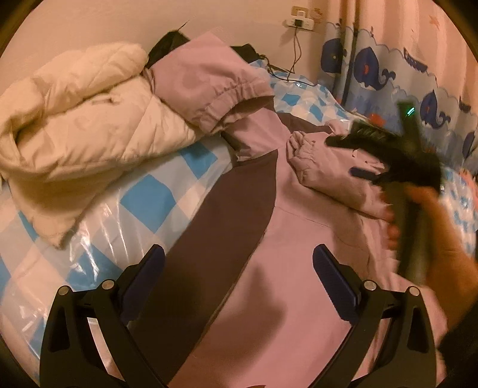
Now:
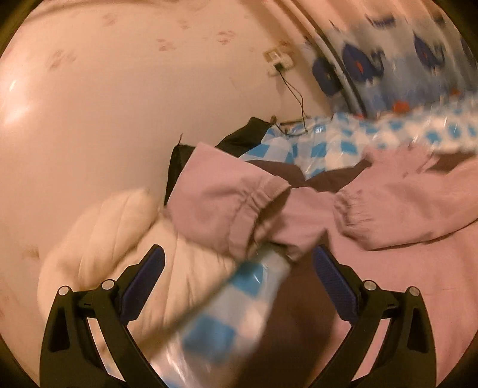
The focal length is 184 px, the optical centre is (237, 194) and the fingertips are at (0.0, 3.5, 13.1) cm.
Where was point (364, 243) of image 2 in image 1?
[302, 177]
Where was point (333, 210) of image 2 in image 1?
[287, 143]
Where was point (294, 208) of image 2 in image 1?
[259, 121]
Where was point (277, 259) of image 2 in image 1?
[226, 154]
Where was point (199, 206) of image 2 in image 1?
[191, 73]
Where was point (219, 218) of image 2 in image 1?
[206, 89]
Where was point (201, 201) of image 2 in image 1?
[195, 70]
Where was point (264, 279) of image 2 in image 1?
[210, 165]
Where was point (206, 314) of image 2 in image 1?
[152, 175]
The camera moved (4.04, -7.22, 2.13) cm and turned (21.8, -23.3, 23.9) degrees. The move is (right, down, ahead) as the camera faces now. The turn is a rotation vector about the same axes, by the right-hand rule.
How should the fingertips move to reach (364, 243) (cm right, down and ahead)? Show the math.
Same point in image 1: (302, 177)
Lens distortion: too large to triangulate
Estimated depth ≈ 23.3 cm
Right of the camera ≈ 20.1 cm
Down from the camera ≈ 7.7 cm
Offset = (right, down, depth) - fingertips = (20.1, 7.7, 23.3) - (0.0, 3.5, 13.1) = (20.1, 4.2, 10.2) cm
Between the fingers? no
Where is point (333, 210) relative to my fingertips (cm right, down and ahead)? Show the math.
Same point in image 1: (287, 143)
Lens distortion: too large to triangulate
Estimated depth ≈ 30.3 cm
Right of the camera ≈ 17.6 cm
Down from the camera ≈ 2.9 cm
Offset = (right, down, depth) - fingertips = (17.6, 2.9, 30.3) - (0.0, 3.5, 13.1) = (17.6, -0.6, 17.2) cm
Between the fingers? no
